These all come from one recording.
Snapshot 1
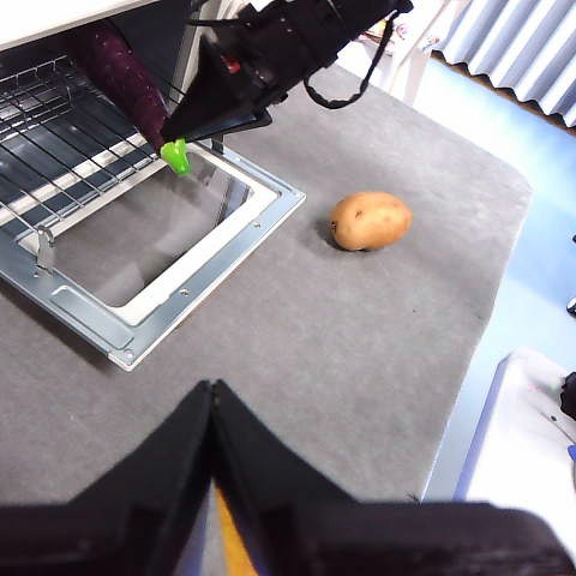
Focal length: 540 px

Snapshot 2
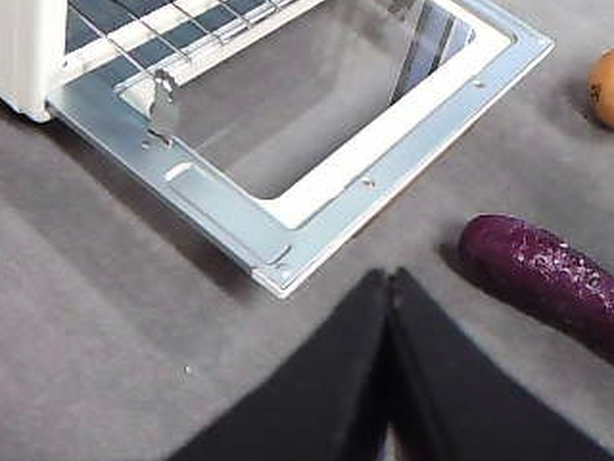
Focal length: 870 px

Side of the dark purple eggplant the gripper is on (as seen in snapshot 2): left
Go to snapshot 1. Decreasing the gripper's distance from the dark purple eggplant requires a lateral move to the left.
